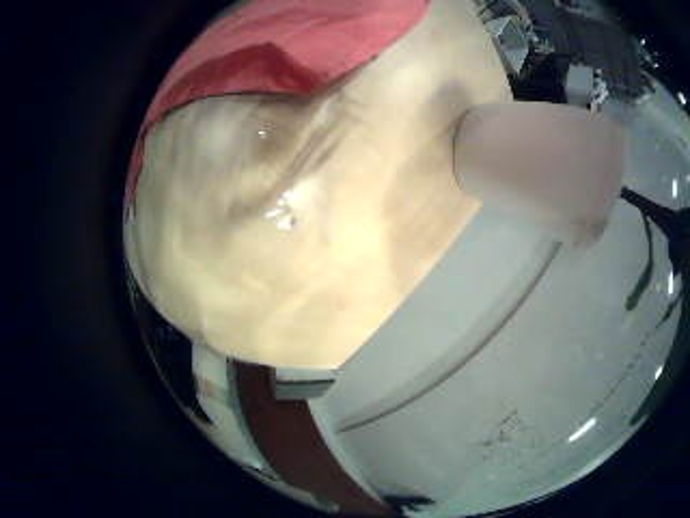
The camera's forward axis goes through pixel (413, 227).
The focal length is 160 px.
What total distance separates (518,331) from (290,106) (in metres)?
0.822

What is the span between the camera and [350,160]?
15.6 cm

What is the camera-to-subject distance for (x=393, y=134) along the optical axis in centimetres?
16.8

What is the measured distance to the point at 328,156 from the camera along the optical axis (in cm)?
14.2

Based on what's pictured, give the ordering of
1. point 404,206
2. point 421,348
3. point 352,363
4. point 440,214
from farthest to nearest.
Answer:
point 352,363, point 421,348, point 440,214, point 404,206

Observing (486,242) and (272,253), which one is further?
(486,242)

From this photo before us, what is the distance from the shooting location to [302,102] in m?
0.103

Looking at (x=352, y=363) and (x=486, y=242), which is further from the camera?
(x=352, y=363)

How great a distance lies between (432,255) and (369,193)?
178 mm

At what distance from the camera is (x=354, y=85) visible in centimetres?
12.0

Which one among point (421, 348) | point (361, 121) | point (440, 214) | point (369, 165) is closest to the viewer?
point (361, 121)

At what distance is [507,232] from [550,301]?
1.146 feet

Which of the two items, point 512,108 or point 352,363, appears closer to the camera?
point 512,108

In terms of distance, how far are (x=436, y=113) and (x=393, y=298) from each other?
0.322 m

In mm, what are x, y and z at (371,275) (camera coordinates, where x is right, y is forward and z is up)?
(-66, 245, -74)

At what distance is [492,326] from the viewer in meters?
0.553

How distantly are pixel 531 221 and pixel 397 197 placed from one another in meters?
0.178

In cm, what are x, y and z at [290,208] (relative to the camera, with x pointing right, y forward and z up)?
(-12.9, 14.1, 2.1)

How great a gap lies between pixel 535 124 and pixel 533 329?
2.230ft

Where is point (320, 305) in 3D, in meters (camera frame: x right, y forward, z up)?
(-0.146, 0.215, -0.120)

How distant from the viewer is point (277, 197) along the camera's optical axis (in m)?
0.129

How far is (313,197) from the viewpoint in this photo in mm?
151

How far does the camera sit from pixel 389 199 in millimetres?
204
